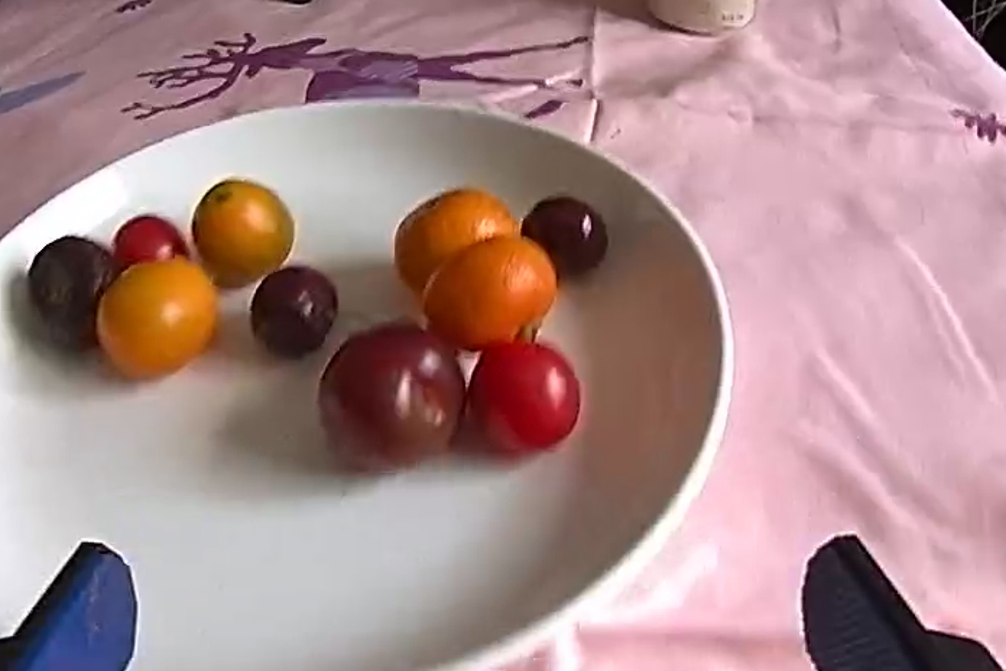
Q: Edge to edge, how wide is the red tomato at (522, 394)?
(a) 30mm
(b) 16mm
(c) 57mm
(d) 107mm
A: a
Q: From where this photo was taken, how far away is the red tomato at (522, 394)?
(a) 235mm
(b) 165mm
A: a
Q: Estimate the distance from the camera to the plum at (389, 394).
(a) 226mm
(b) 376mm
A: a
